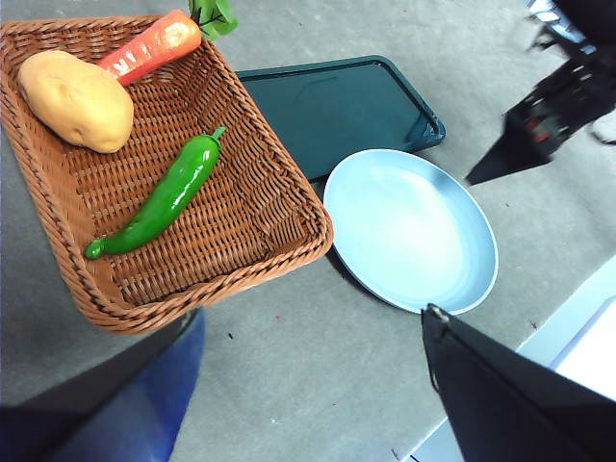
**Taking image rows numbered from the top, is the row of the pepper at (191, 168) minus the row of the carrot negative or positive?**
Positive.

**If the pepper at (191, 168) swapped spots with whatever lies at the centre of the frame, would the pepper at (191, 168) head right or left?**
Right.

